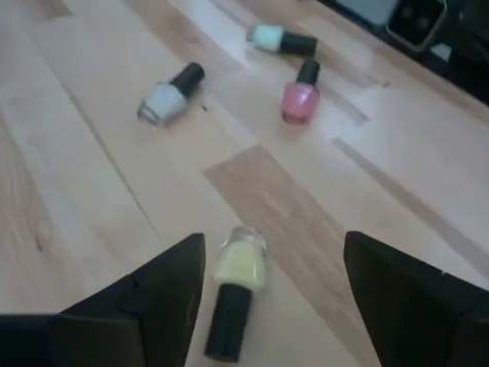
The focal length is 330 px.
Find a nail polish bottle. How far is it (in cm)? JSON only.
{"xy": [163, 105], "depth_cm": 23.0}
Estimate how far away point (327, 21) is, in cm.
34.1
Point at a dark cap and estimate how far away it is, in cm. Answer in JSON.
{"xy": [297, 44], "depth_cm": 28.6}
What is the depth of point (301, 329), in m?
0.160
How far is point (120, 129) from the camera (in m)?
0.229
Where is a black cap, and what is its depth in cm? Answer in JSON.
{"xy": [231, 306], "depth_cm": 15.0}
